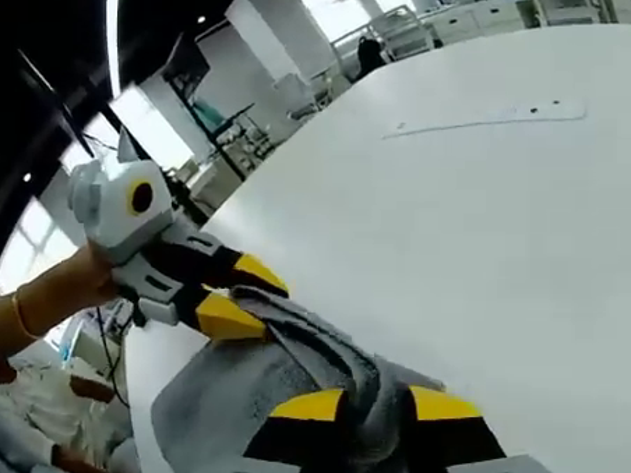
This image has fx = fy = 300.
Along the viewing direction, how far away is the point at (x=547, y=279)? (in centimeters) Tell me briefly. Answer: Seen from the camera, the point at (x=547, y=279) lies at a depth of 13.3 centimeters.
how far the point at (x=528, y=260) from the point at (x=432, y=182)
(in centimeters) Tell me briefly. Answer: The 3D distance between the point at (x=528, y=260) and the point at (x=432, y=182) comes to 14.2 centimeters.
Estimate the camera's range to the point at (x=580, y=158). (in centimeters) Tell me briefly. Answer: The camera sees the point at (x=580, y=158) at a depth of 16.7 centimeters.
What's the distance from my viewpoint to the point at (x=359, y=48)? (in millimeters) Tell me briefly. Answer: From the lens, the point at (x=359, y=48) is about 2394 millimeters away.
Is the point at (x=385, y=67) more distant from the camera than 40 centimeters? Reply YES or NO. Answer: YES
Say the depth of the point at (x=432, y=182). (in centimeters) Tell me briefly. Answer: Looking through the camera, the point at (x=432, y=182) is about 27.3 centimeters away.
